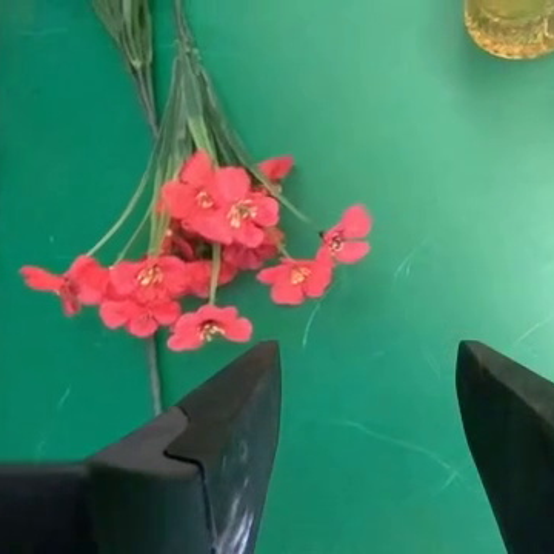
Prompt: which direction should the robot hand go, and how much, to face the small yellow vase straight on
No need to be exact.
Response: 0.08 m to the right, 0.08 m up

Prompt: Given the gripper's current pointing direction, how far ahead of the fingertips is the small yellow vase? No need to be exact.
Response: approx. 0.16 m

